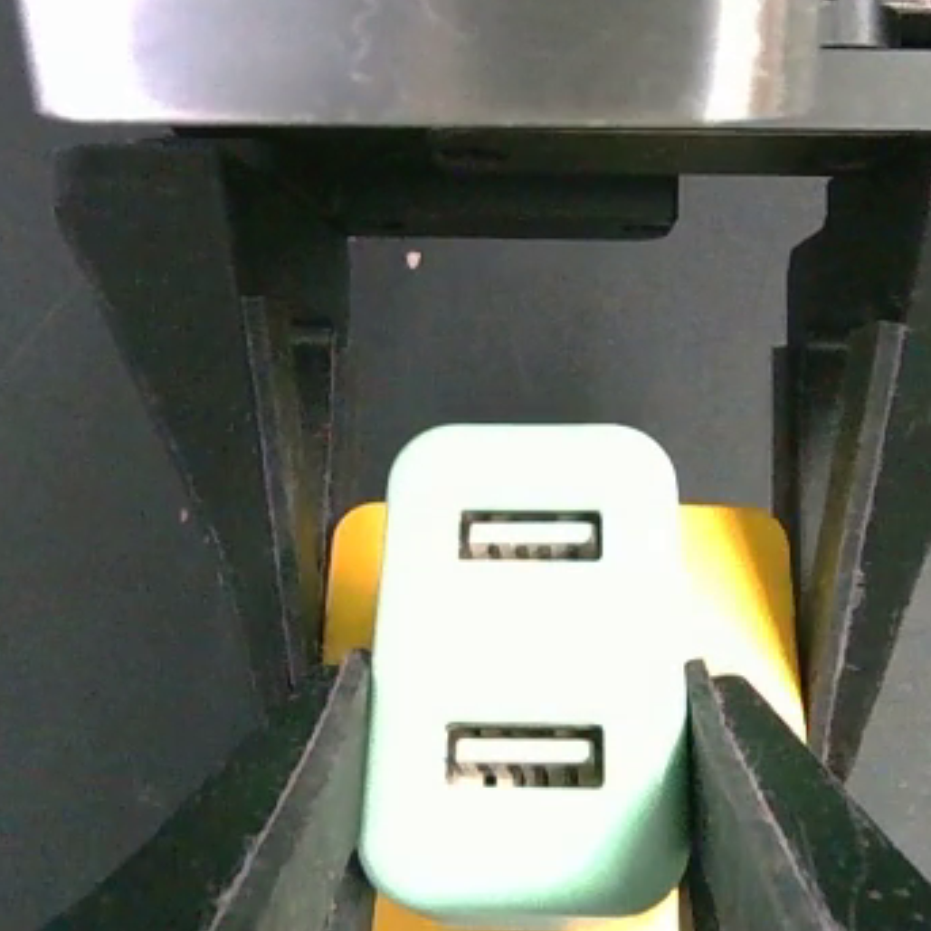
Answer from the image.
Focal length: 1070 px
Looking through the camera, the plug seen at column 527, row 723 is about 8.4 cm away.
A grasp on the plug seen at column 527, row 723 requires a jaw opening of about 2.5 cm.
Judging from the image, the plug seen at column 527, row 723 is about 4.1 cm long.
